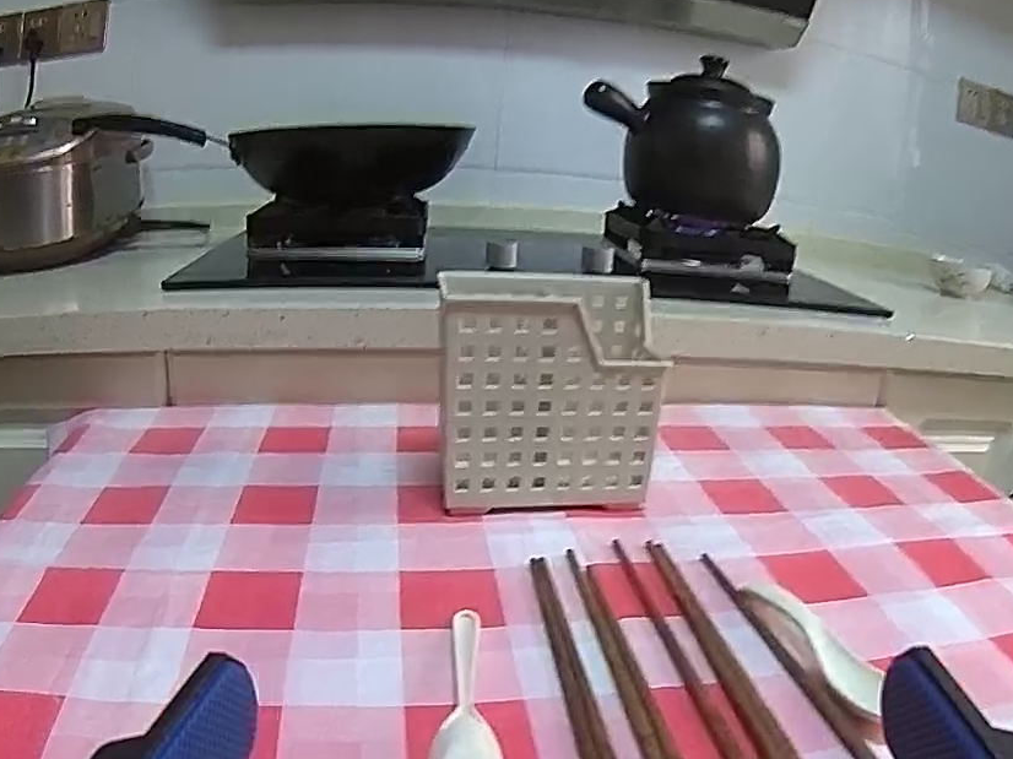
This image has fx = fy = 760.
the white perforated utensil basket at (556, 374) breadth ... 14.1 cm
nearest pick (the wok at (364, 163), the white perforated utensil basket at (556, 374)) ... The white perforated utensil basket
